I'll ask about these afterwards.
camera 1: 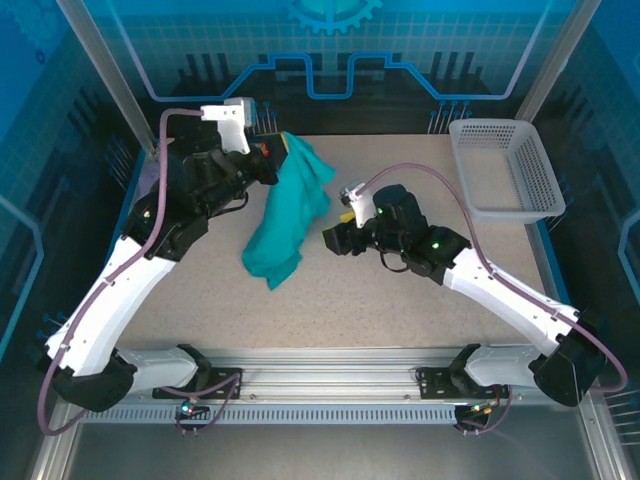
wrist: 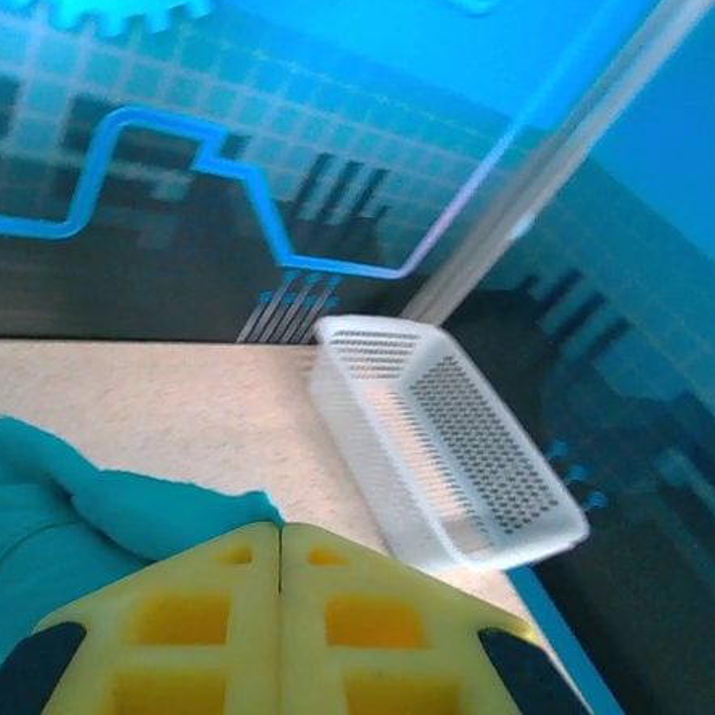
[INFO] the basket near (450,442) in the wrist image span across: 351 millimetres
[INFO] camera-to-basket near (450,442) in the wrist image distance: 884 millimetres
